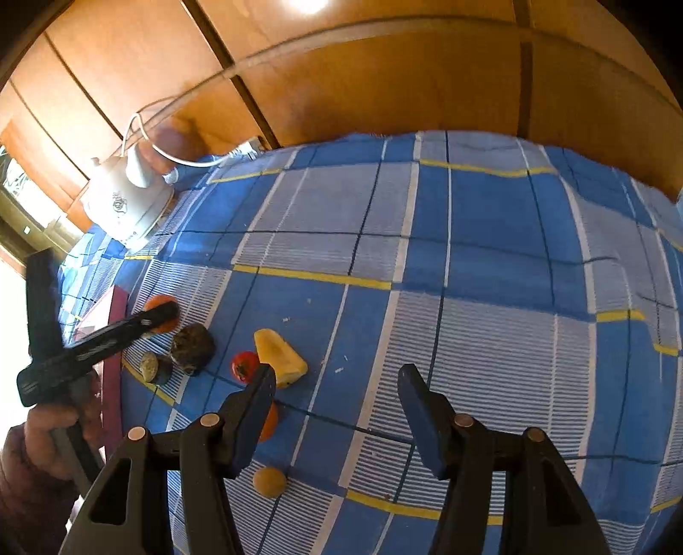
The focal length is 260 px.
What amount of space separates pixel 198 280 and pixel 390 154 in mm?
267

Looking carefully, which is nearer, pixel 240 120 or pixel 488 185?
pixel 488 185

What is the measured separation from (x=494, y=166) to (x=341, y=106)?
0.710 ft

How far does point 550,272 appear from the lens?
0.528 feet

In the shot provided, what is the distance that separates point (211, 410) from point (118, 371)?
0.608 feet

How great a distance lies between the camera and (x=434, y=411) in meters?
0.08

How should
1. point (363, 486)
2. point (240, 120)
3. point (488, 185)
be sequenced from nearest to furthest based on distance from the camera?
point (363, 486), point (488, 185), point (240, 120)

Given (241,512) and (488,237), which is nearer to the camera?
(241,512)

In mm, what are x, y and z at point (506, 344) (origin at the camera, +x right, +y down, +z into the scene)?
(119, 33, 154)

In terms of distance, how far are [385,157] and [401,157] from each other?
19 mm

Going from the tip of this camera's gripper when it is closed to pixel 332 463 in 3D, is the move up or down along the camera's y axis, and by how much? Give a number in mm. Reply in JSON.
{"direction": "down", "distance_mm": 76}

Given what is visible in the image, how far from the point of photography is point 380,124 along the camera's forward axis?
0.30 meters

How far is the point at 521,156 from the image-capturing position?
0.21 m

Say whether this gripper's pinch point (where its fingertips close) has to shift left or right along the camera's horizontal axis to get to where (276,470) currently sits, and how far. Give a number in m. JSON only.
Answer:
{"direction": "left", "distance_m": 0.042}

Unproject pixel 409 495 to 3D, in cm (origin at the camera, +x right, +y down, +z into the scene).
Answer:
(4.7, 12.6, 12.8)

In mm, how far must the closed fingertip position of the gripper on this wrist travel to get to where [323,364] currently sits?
63

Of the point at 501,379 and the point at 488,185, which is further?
the point at 488,185

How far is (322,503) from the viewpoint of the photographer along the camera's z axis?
140mm

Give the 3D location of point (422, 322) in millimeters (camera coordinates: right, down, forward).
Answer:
(62, 17, 181)

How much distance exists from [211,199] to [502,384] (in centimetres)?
41.8

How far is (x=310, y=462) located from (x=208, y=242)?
0.897 ft

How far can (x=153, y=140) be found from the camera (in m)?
0.39

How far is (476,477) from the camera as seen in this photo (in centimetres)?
4.9

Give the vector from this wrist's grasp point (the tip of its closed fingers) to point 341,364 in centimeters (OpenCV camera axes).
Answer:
(0.3, 1.2, 5.7)

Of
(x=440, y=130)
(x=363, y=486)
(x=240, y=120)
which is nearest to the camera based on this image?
(x=363, y=486)

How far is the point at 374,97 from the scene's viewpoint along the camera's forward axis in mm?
269

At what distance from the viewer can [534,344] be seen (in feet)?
0.48
